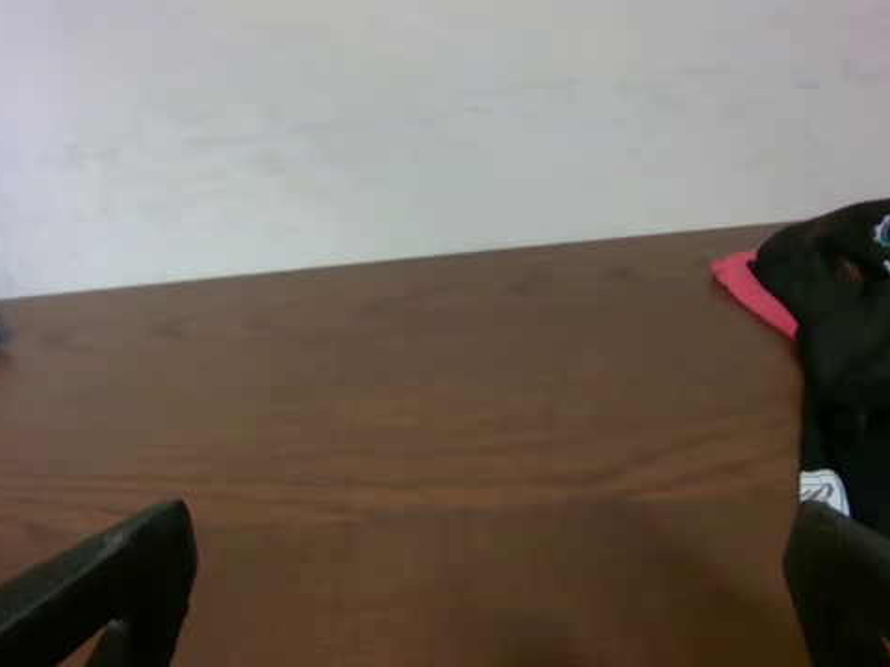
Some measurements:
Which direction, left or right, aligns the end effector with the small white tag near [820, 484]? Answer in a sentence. In the photo, the small white tag near [820, 484] is found to the right of the gripper.
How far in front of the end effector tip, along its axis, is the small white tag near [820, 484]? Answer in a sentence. Along the gripper's pointing direction, the small white tag near [820, 484] lies ahead of the fingertips by 17.0cm.
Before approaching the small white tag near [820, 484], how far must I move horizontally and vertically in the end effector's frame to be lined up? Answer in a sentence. The in-plane displacement from the gripper axis to the small white tag near [820, 484] amounts to 16.6cm right and 12.3cm down.
